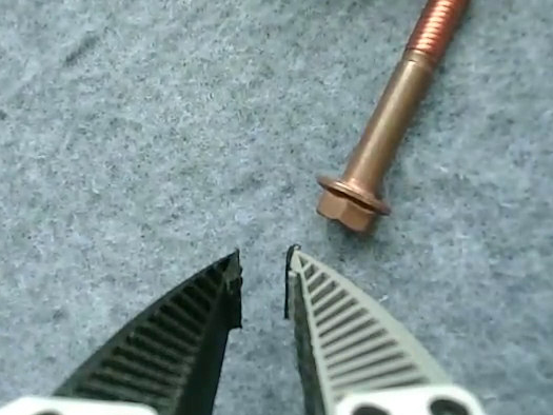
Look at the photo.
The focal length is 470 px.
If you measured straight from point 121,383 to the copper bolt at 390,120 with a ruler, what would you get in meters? 0.086
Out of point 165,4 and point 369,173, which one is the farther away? point 165,4
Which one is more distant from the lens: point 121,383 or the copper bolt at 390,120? copper bolt at 390,120
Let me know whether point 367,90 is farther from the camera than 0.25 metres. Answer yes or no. no
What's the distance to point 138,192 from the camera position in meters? 0.151
